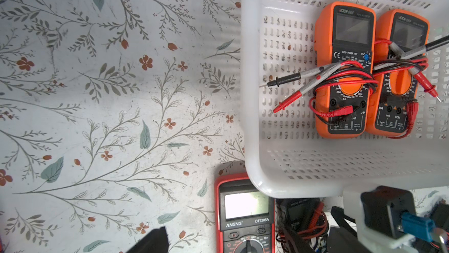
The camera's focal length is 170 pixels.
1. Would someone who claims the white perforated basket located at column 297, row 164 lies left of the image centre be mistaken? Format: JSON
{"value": "yes"}
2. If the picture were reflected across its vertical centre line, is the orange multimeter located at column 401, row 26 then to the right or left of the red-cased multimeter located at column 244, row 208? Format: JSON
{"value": "left"}
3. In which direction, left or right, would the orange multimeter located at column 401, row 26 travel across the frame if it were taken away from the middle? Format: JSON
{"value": "right"}
